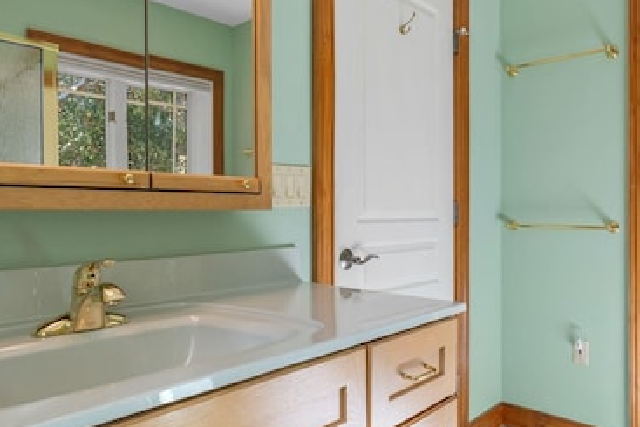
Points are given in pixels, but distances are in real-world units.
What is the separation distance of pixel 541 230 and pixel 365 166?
3.50ft

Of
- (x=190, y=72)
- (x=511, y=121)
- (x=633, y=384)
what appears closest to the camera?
(x=190, y=72)

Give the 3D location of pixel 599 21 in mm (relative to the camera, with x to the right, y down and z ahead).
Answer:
(1201, -822, 2097)

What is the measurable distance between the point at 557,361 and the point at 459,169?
100cm

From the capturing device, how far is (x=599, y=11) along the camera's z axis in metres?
2.10

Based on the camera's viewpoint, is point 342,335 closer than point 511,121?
Yes

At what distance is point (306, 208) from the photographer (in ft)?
4.85

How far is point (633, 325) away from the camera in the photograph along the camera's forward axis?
1.96 meters

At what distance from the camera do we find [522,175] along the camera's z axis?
2.33m

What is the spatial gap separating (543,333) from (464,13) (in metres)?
1.49

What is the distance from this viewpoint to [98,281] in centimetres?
94

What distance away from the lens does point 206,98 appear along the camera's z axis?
1.20 m

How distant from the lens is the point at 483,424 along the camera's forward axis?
7.35ft

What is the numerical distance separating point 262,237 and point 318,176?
0.86ft

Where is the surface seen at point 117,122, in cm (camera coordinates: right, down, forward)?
(-41, -18, 105)

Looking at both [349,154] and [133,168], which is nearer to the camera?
[133,168]

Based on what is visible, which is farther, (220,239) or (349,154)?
(349,154)

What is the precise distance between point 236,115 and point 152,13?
28 cm

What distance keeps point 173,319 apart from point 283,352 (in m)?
0.38

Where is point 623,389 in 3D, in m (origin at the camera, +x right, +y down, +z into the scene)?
(1.28, 0.74, 2.01)

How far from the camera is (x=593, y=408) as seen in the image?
210cm

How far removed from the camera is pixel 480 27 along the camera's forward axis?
7.48ft

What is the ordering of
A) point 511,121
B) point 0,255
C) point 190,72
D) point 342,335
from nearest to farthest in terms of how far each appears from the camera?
point 342,335 < point 0,255 < point 190,72 < point 511,121
